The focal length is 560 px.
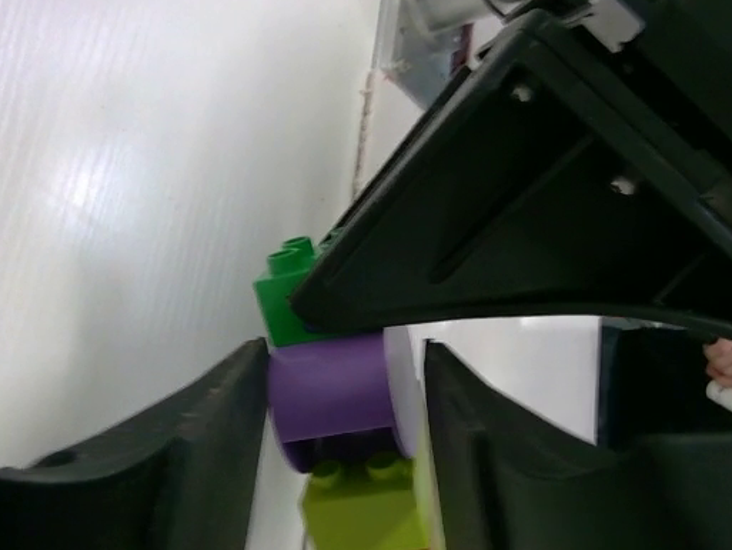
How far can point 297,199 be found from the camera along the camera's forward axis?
325 mm

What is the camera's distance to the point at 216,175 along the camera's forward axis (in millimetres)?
278

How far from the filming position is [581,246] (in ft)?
0.41

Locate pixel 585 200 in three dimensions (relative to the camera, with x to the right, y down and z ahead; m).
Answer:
(0.048, -0.016, 0.122)

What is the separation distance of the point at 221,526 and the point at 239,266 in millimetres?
197

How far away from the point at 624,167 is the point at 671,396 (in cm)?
90.2

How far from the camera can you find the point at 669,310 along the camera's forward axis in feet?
0.40

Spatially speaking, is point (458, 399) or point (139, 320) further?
point (139, 320)

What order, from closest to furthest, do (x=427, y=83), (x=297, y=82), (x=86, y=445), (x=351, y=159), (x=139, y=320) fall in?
(x=86, y=445) → (x=139, y=320) → (x=297, y=82) → (x=351, y=159) → (x=427, y=83)

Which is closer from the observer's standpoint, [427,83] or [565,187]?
[565,187]

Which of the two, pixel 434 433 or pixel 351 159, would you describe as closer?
pixel 434 433

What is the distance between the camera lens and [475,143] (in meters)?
0.12

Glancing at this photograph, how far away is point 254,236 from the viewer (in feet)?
0.98

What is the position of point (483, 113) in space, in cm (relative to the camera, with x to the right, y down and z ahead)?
(2.5, -3.4, 11.8)

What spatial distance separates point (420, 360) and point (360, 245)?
0.929ft

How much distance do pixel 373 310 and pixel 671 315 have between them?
67 mm

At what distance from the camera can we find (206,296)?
271mm

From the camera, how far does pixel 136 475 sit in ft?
0.22

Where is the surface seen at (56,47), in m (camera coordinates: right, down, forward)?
(-0.120, -0.088, 0.218)

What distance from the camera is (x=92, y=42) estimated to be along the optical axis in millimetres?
229

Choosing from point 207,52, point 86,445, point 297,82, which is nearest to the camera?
point 86,445

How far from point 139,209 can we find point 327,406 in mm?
154

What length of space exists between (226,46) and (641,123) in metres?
0.23
